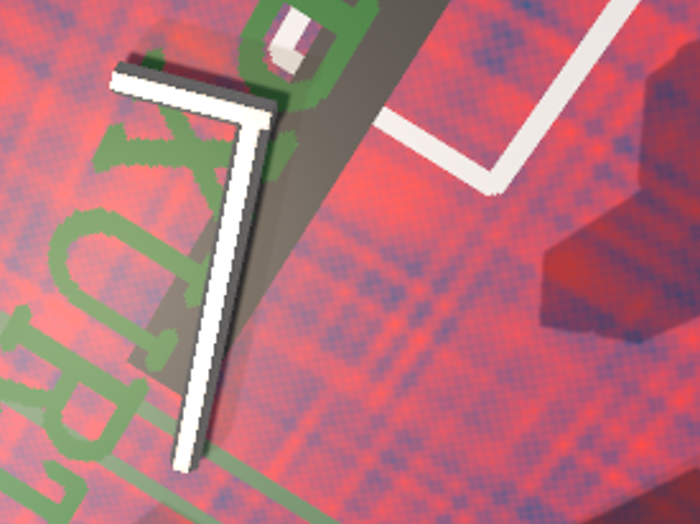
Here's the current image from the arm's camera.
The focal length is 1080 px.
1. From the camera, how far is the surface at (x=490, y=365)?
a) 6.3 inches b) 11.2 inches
a
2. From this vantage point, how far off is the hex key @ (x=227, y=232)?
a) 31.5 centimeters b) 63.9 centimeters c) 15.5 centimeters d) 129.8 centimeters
c
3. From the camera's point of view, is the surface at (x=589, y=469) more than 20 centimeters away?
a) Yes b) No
b
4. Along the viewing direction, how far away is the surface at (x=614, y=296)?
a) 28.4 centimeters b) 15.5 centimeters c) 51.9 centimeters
b
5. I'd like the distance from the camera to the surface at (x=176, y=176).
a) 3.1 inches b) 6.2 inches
b
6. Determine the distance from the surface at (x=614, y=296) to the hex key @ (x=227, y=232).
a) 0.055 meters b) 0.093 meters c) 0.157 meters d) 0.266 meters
a
